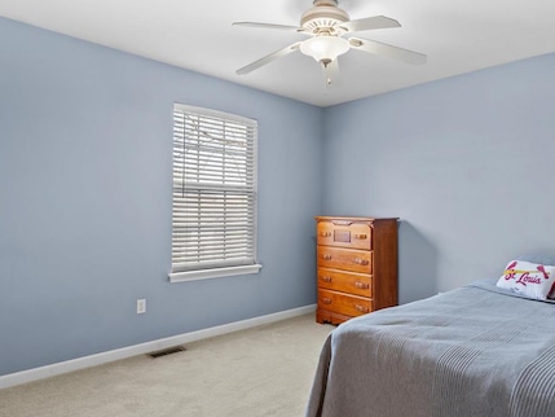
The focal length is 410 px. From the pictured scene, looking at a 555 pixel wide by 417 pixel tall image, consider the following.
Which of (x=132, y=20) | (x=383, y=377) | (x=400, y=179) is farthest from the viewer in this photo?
(x=400, y=179)

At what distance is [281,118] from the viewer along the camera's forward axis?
4.75 meters

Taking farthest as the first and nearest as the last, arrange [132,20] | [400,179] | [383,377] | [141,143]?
[400,179] → [141,143] → [132,20] → [383,377]

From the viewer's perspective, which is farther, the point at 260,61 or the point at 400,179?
the point at 400,179

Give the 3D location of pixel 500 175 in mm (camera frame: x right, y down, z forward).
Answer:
(2044, -301, 3668)

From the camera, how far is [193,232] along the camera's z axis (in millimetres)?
4032

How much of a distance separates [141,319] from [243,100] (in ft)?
7.81

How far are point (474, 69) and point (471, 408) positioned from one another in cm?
327

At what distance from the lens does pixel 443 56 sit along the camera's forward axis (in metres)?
3.48

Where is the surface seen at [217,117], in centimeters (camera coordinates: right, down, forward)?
(-58, -91, 419)

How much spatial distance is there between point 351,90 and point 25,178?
3.15m

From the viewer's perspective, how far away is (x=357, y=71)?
3.91 meters

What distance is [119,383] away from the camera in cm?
296

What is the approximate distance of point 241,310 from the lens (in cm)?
433

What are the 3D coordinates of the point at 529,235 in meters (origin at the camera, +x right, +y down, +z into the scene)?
(2.20, 0.23, 3.45)

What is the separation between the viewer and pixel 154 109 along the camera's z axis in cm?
375

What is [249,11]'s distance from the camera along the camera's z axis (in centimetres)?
279

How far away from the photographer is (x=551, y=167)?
3.33 meters

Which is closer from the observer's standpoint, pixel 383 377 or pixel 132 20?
pixel 383 377

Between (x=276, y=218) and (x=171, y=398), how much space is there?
2.37 m

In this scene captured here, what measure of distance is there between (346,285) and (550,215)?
1993mm

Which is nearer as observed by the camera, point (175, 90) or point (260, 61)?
point (260, 61)

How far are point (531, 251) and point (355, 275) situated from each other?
1.63 meters
